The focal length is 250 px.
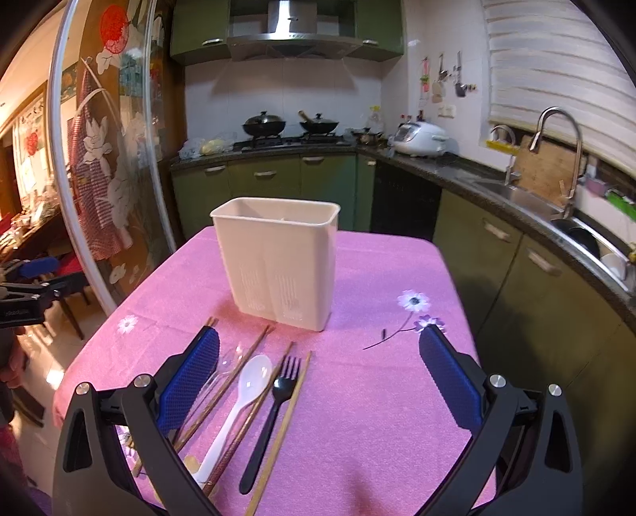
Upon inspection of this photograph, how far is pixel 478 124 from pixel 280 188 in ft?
4.426

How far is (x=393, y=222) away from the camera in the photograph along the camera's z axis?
126.5 cm

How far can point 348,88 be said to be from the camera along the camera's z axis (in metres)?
1.739

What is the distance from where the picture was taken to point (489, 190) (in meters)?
0.715

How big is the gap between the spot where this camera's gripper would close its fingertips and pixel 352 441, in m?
0.156

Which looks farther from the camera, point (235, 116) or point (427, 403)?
point (235, 116)

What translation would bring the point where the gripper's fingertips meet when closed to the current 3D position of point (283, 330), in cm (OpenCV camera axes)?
(-4.5, 5.5, 19.0)

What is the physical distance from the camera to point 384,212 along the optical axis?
4.406ft

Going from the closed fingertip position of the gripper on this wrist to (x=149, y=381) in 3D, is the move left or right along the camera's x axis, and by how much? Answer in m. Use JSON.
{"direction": "left", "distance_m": 0.058}

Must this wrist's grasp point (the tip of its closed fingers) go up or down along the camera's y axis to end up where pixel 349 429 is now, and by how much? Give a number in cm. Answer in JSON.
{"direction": "down", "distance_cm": 13.1}

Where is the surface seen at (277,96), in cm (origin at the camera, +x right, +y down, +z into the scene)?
(-31.8, -136.7, 165.8)

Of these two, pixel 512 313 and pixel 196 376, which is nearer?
pixel 196 376

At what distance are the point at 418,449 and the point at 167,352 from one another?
32.7 cm

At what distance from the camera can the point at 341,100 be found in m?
1.787

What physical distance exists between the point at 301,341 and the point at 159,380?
24.8cm

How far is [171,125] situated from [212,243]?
1531 mm

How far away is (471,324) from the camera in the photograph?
0.758 m

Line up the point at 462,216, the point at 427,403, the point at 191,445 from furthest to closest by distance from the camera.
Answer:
the point at 462,216, the point at 427,403, the point at 191,445

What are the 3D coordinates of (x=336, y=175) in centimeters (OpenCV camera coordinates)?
(13.6, -60.2, 161.3)

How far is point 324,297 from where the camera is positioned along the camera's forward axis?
283 millimetres

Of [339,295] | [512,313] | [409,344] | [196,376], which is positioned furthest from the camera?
[512,313]

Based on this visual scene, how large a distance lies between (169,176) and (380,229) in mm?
1410

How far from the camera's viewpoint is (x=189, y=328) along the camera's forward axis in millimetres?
315

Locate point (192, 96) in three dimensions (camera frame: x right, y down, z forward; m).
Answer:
(-1.013, -1.363, 1.477)

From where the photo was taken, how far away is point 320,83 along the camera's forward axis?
1.671 metres

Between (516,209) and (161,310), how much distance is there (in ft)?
3.031
